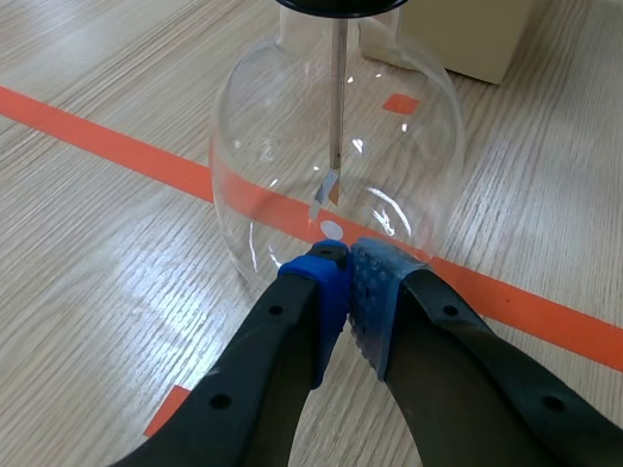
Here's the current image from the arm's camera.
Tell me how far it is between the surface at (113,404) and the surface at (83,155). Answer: 14.2 centimetres.
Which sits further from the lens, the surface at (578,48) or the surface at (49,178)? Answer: The surface at (578,48).
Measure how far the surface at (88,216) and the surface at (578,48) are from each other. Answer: 33.5 centimetres.
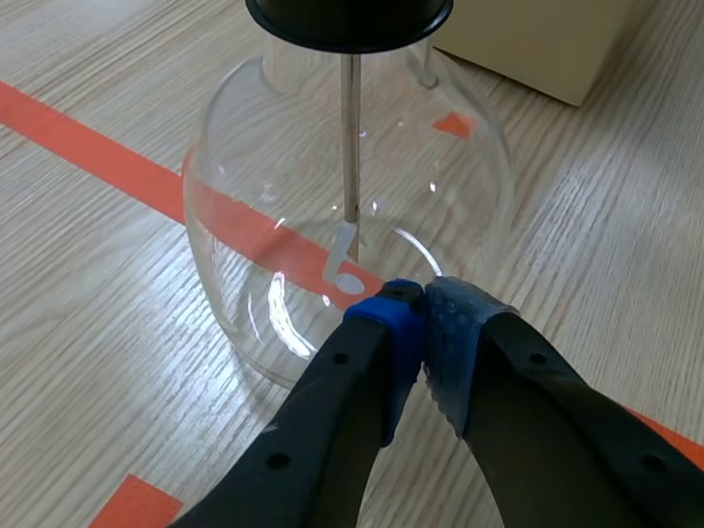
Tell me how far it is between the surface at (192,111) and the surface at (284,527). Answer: 23.4 centimetres.
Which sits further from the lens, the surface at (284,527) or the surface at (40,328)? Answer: The surface at (40,328).
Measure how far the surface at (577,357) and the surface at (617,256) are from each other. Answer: 5.4 centimetres.
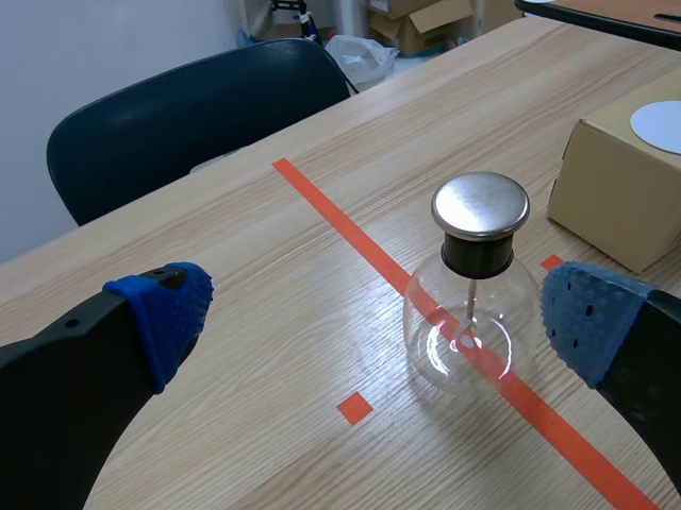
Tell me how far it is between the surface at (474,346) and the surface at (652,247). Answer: 17.5 centimetres.
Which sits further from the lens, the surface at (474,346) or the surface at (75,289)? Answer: The surface at (75,289).
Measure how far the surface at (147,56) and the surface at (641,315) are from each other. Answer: 139.7 centimetres.
